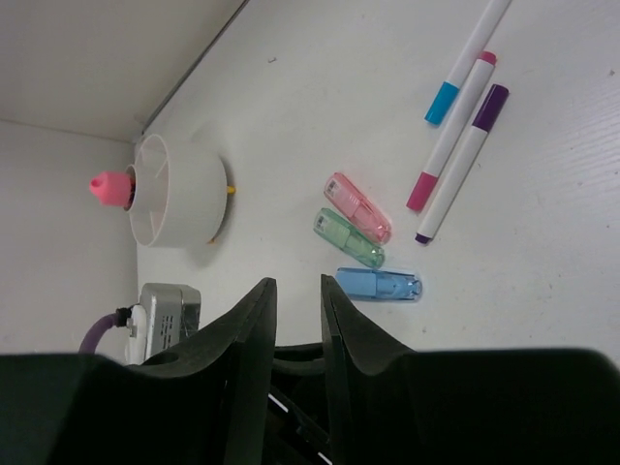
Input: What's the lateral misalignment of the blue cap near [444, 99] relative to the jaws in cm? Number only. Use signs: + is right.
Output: +10.6
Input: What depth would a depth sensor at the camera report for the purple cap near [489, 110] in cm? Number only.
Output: 26.2
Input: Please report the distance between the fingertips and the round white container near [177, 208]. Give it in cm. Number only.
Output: 34.8
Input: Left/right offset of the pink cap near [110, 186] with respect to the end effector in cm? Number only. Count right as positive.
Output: -23.3
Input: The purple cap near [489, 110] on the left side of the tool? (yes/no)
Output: No
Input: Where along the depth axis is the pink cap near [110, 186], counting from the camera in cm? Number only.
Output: 45.4
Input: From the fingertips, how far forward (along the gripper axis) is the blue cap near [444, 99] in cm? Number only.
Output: 18.1
